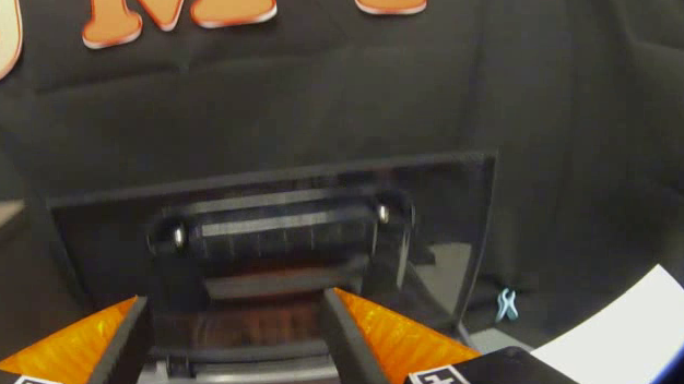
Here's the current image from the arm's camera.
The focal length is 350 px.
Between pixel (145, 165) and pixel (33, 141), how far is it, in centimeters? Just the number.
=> 27.9
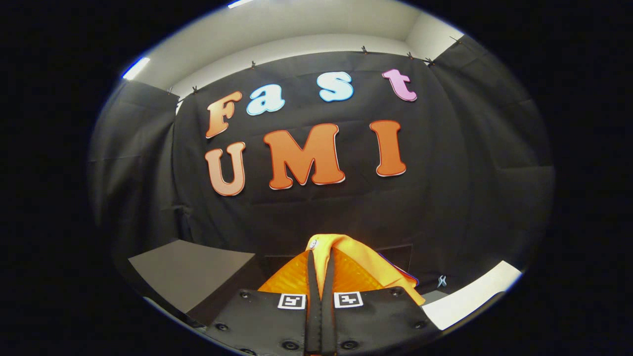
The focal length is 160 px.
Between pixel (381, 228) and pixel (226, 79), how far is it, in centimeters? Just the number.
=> 157.6
